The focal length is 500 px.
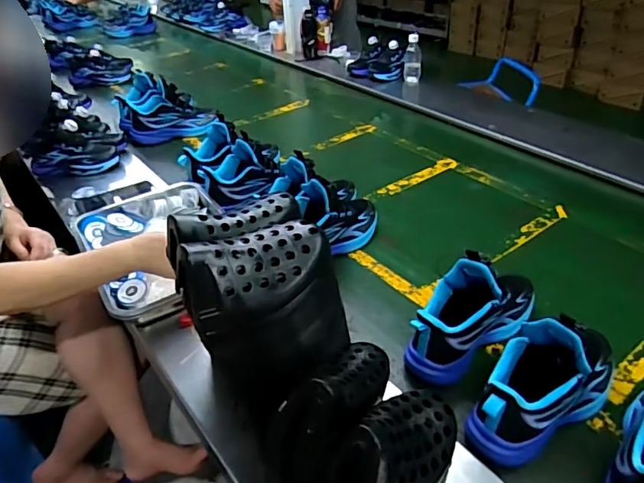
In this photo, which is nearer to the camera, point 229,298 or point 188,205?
point 229,298

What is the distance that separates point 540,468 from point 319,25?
1925mm

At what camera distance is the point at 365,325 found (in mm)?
834

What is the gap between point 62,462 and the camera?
1.090 meters

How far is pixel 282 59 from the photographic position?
2254 millimetres

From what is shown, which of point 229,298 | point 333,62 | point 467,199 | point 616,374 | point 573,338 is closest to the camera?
point 229,298

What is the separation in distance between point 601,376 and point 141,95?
1.421 meters

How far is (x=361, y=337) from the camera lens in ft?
2.664

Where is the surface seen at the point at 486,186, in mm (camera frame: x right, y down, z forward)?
(392, -133, 1197)

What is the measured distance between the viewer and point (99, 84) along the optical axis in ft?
6.665

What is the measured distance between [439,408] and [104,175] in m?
1.126

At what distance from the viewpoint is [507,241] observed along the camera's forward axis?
100.7 centimetres

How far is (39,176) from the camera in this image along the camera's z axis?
1274 millimetres

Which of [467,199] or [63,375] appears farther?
[467,199]

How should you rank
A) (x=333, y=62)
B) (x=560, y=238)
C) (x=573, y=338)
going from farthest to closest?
(x=333, y=62)
(x=560, y=238)
(x=573, y=338)

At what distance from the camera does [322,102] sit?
7.331 ft

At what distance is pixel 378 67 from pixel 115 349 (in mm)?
1391

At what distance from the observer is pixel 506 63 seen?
2609mm

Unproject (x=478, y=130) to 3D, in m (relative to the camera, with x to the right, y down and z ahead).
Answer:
(0.478, -0.340, 1.529)

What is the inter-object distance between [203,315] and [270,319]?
74 mm

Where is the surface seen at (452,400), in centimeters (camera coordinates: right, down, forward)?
(18.0, 22.0, 69.1)

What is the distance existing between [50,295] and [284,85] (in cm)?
179.4

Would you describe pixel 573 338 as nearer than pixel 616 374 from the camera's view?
Yes
